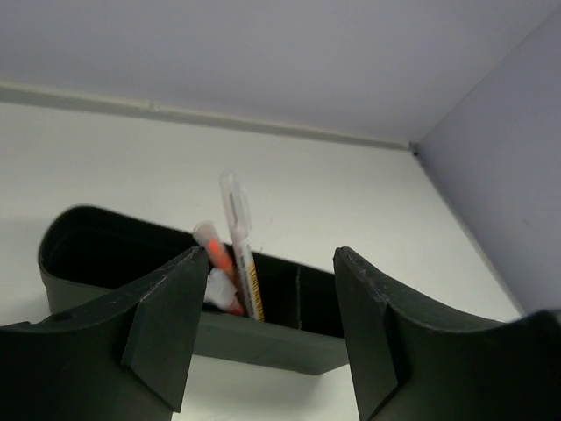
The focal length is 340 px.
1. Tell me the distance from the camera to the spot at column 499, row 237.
23.9 inches
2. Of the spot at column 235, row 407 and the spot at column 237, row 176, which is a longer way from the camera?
The spot at column 237, row 176
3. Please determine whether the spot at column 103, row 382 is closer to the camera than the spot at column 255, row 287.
Yep
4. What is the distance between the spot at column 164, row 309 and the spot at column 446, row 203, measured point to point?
24.5 inches
